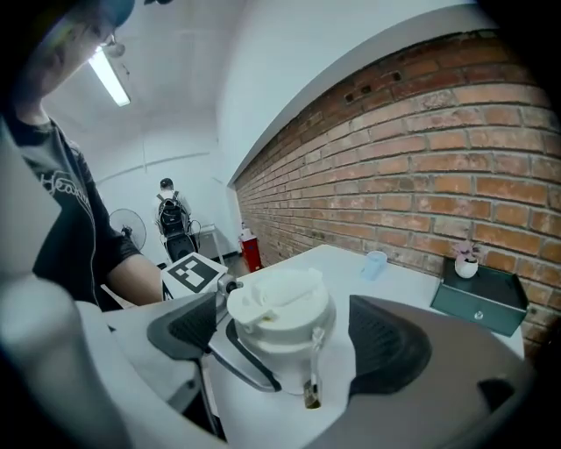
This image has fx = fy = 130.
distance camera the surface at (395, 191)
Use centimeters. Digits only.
32.7
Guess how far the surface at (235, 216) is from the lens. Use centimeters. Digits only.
240.7
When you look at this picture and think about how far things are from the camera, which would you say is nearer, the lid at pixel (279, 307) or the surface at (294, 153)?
lid at pixel (279, 307)
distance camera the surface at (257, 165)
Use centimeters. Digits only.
119.6
